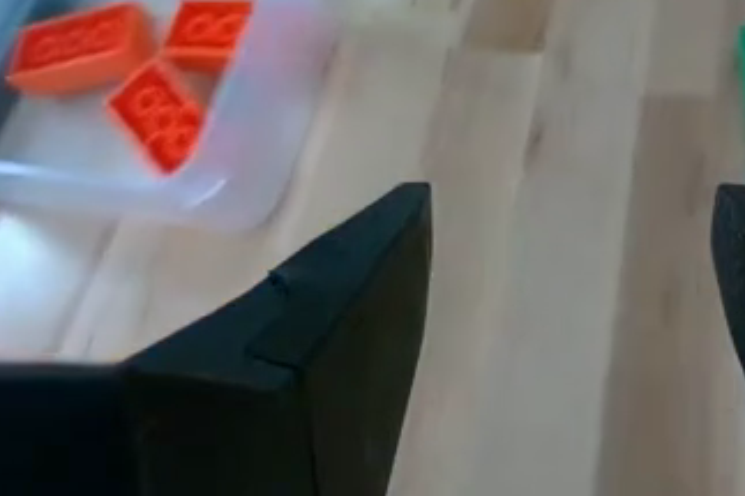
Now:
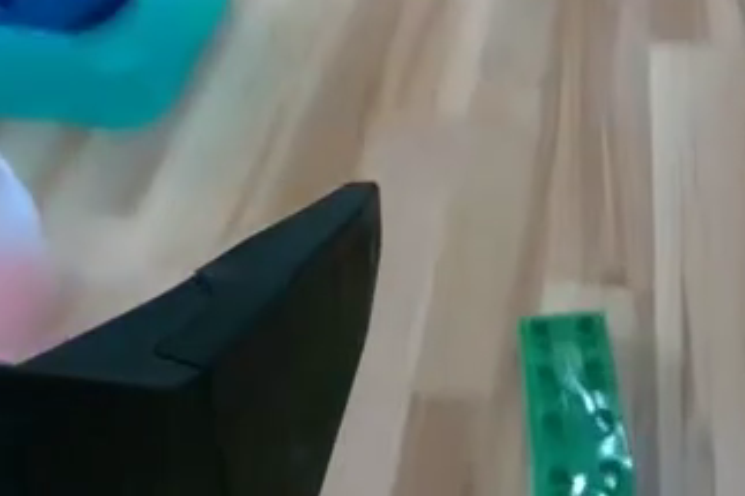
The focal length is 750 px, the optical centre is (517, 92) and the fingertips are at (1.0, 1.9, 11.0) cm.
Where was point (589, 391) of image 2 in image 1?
out of view
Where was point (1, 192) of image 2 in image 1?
out of view
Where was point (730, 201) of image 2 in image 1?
out of view
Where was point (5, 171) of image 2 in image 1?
out of view
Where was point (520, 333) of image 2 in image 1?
[740, 38]
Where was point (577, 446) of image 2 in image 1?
out of view
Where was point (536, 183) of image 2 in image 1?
out of view
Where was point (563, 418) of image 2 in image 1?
out of view
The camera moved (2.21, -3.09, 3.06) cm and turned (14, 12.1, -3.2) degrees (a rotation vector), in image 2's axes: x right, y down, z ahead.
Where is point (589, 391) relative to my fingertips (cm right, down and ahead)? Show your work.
In image 1: out of view, so can't triangulate
Depth ≈ 24.3 cm
Right of the camera = (x − centre x) × depth / focal length = (589 − 517) × 24.3 / 750 = 2.3 cm
Down from the camera = (y − centre y) × depth / focal length = (391 − 92) × 24.3 / 750 = 9.7 cm
From the fingertips = (right, down, depth) − fingertips = (2.3, 9.7, 24.3) − (1.0, 1.9, 11.0) = (1.3, 7.8, 13.3) cm
Between the fingers? no
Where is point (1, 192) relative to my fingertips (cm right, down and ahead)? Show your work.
In image 1: out of view, so can't triangulate
Depth ≈ 25.0 cm
Right of the camera ≈ -17.4 cm
Down from the camera ≈ 3.4 cm
From the fingertips = (right, down, depth) − fingertips = (-17.4, 3.4, 25.0) − (1.0, 1.9, 11.0) = (-18.4, 1.5, 14.0) cm
Between the fingers? no
